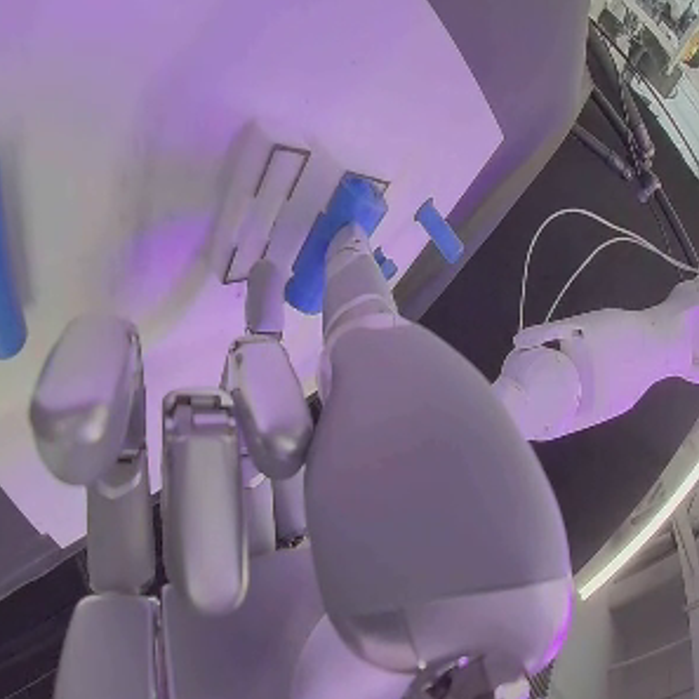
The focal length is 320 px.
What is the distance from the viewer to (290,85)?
0.312 ft

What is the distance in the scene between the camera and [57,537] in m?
0.196

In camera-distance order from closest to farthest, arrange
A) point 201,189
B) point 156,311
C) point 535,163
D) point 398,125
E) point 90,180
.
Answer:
1. point 90,180
2. point 201,189
3. point 156,311
4. point 398,125
5. point 535,163

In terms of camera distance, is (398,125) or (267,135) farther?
(398,125)

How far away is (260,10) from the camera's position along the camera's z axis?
6.8 centimetres

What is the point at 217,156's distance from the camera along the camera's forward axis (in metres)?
0.095

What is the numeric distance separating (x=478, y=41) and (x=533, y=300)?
0.644 meters

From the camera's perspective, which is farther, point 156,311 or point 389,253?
point 389,253

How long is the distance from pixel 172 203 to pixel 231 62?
43mm

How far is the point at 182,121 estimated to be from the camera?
0.252 ft

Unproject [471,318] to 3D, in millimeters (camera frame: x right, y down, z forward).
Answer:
(307, -62, 764)

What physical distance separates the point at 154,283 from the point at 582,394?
0.421 metres

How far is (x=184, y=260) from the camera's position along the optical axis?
116mm

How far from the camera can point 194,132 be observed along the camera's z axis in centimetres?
8.2

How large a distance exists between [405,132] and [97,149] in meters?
0.153

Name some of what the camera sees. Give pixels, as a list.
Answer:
- block [318,255]

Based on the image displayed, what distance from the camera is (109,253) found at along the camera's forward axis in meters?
0.086

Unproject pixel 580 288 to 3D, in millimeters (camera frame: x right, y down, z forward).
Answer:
(529, -113, 618)
